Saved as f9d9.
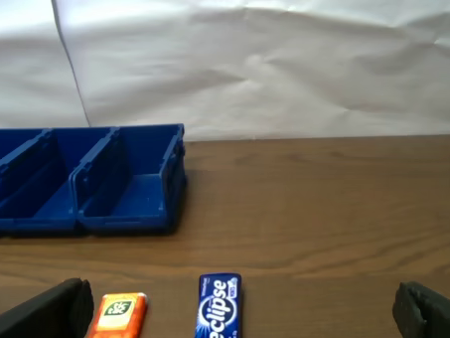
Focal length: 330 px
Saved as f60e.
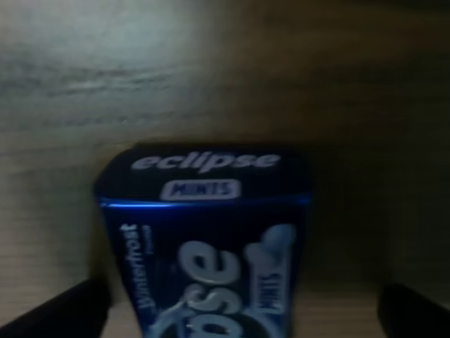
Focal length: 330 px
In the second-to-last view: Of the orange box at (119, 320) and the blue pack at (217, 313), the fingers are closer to the blue pack.
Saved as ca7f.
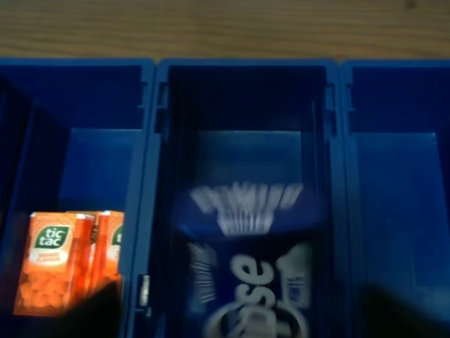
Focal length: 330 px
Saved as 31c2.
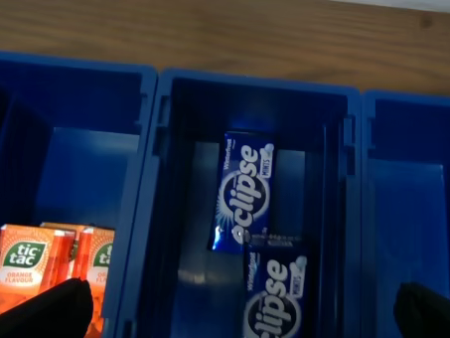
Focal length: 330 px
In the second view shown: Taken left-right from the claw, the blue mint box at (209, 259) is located 0.3in to the left.
